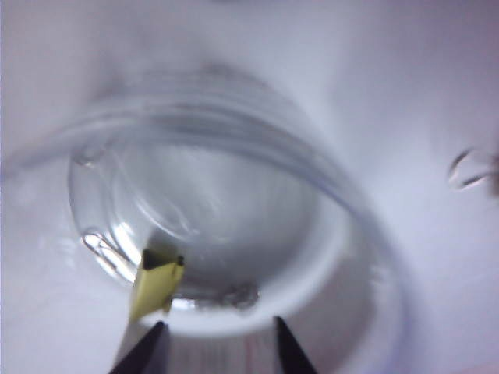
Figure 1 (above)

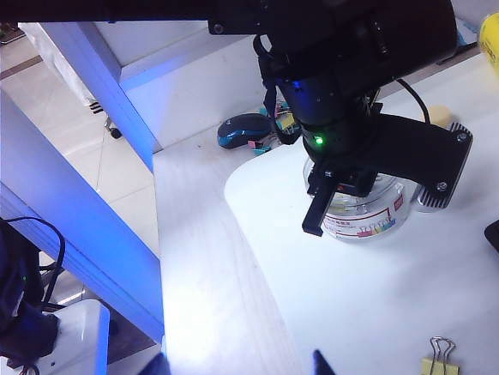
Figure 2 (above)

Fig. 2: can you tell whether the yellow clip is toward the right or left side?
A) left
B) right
B) right
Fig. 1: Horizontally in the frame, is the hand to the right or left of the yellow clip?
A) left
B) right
B) right
